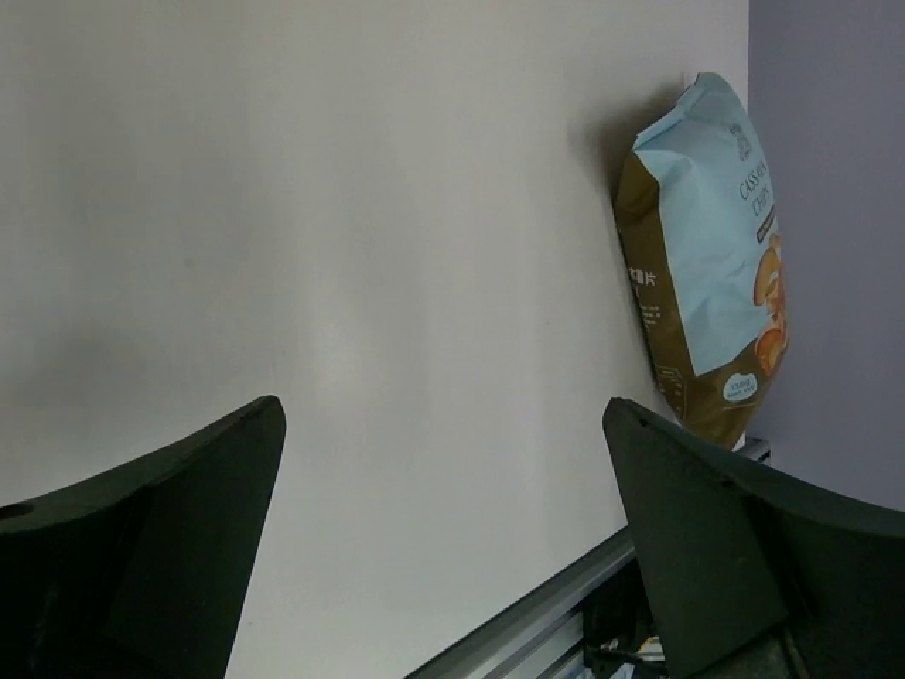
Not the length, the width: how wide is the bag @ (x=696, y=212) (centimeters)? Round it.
11 cm.
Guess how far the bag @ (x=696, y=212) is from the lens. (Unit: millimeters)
351 mm.
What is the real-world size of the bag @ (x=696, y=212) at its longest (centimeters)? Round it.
23 cm.
